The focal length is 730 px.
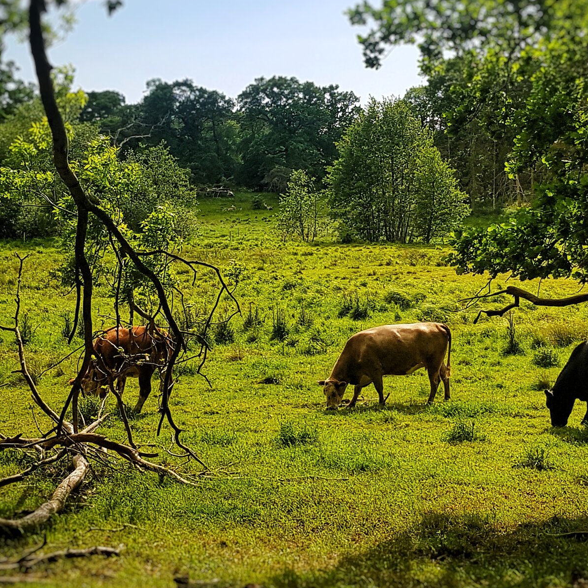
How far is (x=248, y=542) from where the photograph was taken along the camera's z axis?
9428mm

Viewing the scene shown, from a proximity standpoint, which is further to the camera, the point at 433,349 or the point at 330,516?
the point at 433,349

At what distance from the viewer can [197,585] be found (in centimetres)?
761

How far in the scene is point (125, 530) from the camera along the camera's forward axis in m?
9.61

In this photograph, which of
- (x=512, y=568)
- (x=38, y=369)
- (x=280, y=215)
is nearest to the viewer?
(x=512, y=568)

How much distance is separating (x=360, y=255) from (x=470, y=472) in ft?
115

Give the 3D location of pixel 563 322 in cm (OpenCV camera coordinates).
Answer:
(1000, 99, 2706)

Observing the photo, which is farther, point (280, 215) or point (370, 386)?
point (280, 215)

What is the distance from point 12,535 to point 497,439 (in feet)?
32.1

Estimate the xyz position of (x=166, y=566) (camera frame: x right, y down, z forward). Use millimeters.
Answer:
(-1309, 2805, 8395)

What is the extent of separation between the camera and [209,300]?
30411mm

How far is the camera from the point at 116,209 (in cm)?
1912

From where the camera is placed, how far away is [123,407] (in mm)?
9855

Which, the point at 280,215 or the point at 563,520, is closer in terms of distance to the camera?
the point at 563,520

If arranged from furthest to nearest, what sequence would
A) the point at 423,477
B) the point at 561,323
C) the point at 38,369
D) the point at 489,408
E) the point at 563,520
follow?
the point at 561,323 → the point at 38,369 → the point at 489,408 → the point at 423,477 → the point at 563,520

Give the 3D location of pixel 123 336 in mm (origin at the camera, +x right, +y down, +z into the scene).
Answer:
(-3951, 884, 17901)

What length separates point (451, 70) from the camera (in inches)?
346

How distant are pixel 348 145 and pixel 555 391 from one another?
49.1 metres

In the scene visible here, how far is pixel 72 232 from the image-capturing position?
19.7 meters

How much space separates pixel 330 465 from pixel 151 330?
437cm

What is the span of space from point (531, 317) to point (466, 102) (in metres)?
20.3

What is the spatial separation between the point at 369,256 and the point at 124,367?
3613cm

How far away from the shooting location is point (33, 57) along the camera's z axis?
691 cm
